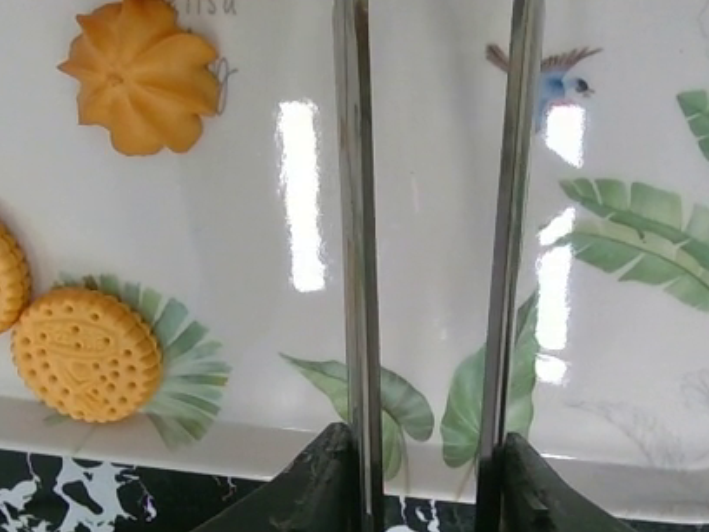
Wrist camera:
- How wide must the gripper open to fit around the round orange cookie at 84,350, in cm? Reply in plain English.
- The breadth of the round orange cookie at 84,350 is about 4.6 cm.
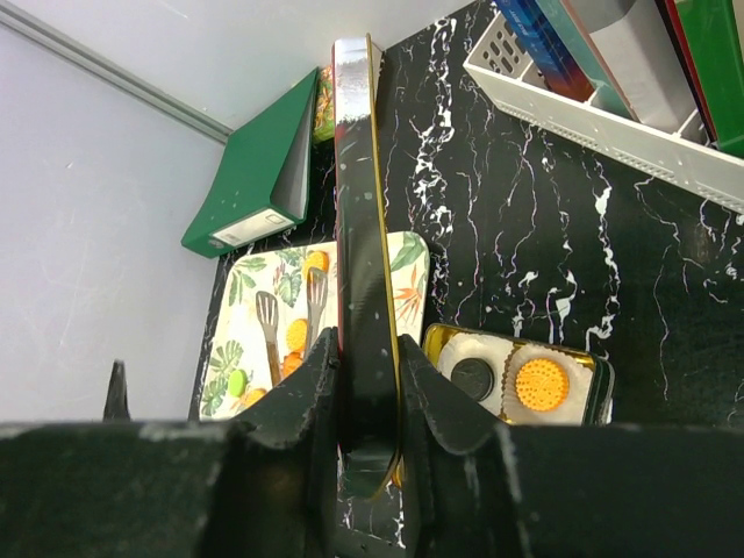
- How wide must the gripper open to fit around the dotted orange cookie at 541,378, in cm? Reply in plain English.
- The breadth of the dotted orange cookie at 541,378 is about 4.6 cm.
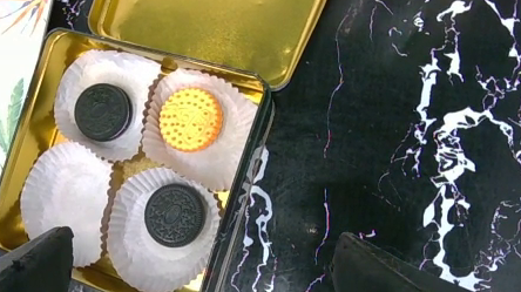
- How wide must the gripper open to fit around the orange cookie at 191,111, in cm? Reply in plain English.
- The breadth of the orange cookie at 191,111 is about 4.7 cm.
